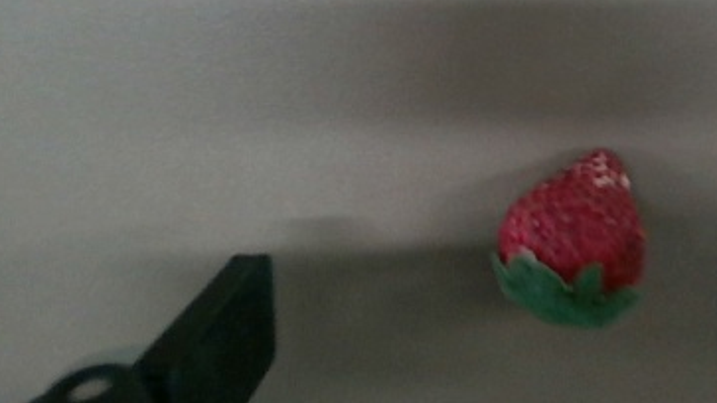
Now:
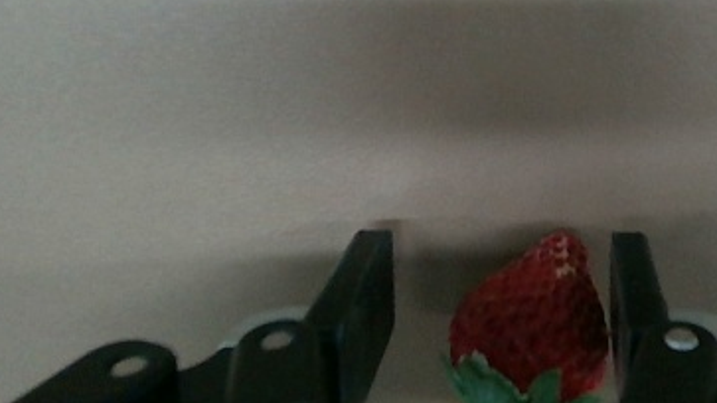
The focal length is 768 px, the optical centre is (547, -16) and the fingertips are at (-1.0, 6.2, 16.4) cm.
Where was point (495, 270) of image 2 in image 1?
[539, 184]
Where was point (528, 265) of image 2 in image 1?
[570, 177]
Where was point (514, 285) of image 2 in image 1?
[557, 194]
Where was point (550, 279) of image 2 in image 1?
[590, 188]
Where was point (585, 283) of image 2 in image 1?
[623, 194]
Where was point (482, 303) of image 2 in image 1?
[528, 211]
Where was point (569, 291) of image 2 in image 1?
[609, 199]
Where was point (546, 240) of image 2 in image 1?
[585, 156]
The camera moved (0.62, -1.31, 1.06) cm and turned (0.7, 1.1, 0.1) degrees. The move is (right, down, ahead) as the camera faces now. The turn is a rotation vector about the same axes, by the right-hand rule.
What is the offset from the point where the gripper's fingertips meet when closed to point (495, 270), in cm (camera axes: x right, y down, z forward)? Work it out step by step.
Match in image 1: (539, 184)
Lens distortion: small
With the camera's turn undone = (539, 184) rotated by (-0.7, -1.1, -0.1) degrees = (525, 194)
Disparity in y = 194 - 270 = -76 px
Pixels from centre = 194 - (-16) = 210 px
Depth = (focal length × move down - pixels from centre × move ahead) / disparity = (768 × (-1.31) - 210 × 1.06) / (-76) = (-1006.08 - 222.6) / (-76) = -1228.68 / (-76) = 16.2 cm
Right of the camera = (x - centre x) × depth / focal length = (495 - 547) × 16.2 / 768 = -1.1 cm
Down from the camera = (y - centre y) × depth / focal length = (270 - (-16)) × 16.2 / 768 = 6.0 cm
From the fingertips = (right, down, depth) - fingertips = (-1.1, 6.0, 16.2) - (-1.0, 6.2, 16.4) = (-0.1, -0.2, -0.2) cm
Between the fingers? yes
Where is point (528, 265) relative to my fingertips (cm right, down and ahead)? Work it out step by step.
Match in image 1: (570, 177)
Lens distortion: small
With the camera's turn undone = (570, 177) rotated by (-0.7, -1.1, -0.1) degrees = (556, 187)
Disparity in y = 187 - 265 = -78 px
Pixels from centre = 187 - (-16) = 203 px
Depth = (focal length × move down - pixels from centre × move ahead) / disparity = (768 × (-1.31) - 203 × 1.06) / (-78) = (-1006.08 - 215.18) / (-78) = -1221.26 / (-78) = 15.7 cm
Right of the camera = (x - centre x) × depth / focal length = (528 - 547) × 15.7 / 768 = -0.4 cm
Down from the camera = (y - centre y) × depth / focal length = (265 - (-16)) × 15.7 / 768 = 5.7 cm
From the fingertips = (right, down, depth) - fingertips = (-0.4, 5.7, 15.7) - (-1.0, 6.2, 16.4) = (0.6, -0.5, -0.7) cm
Between the fingers? yes
